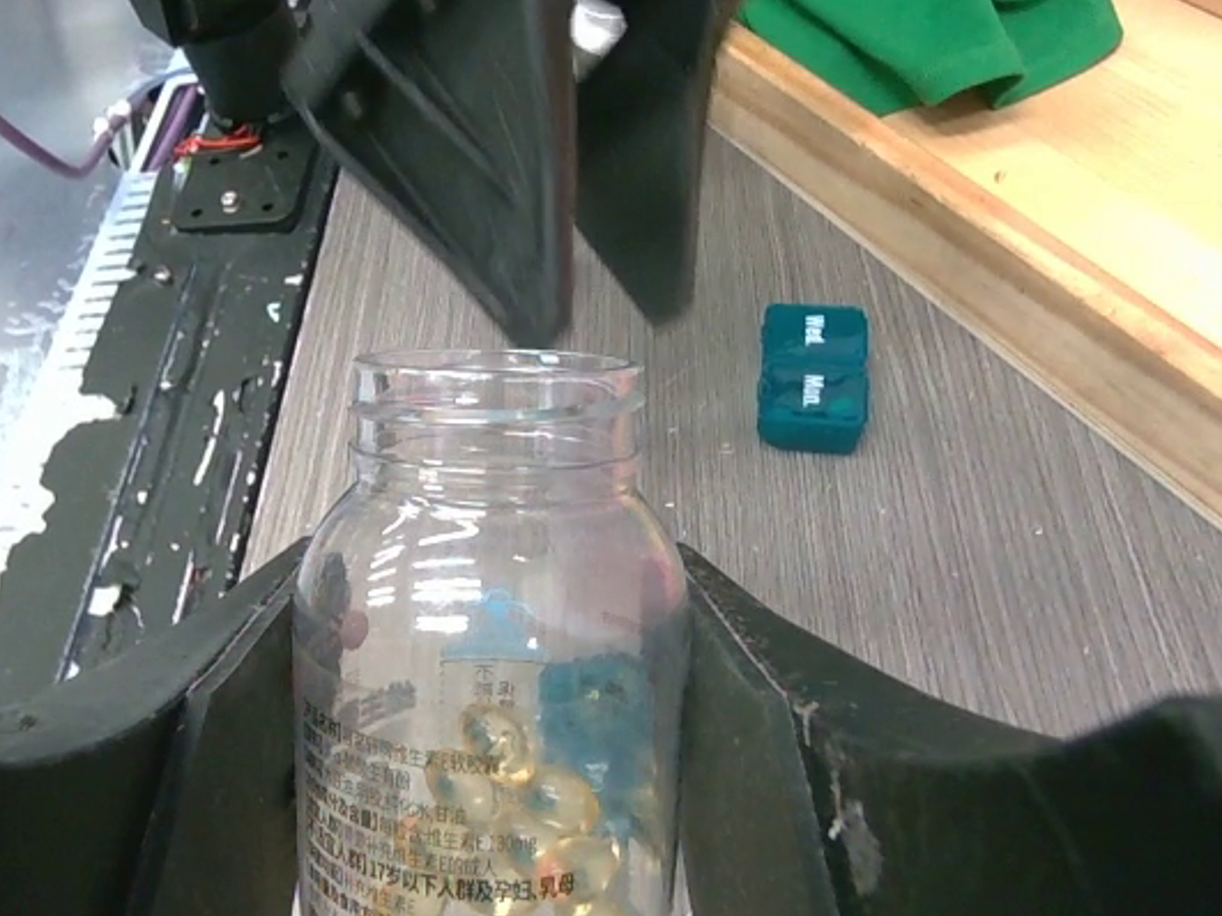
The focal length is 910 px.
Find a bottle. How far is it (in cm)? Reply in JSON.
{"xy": [489, 624], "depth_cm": 9.8}
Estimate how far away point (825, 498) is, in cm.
34.3
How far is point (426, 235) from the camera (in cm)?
21.3
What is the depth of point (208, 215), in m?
0.48
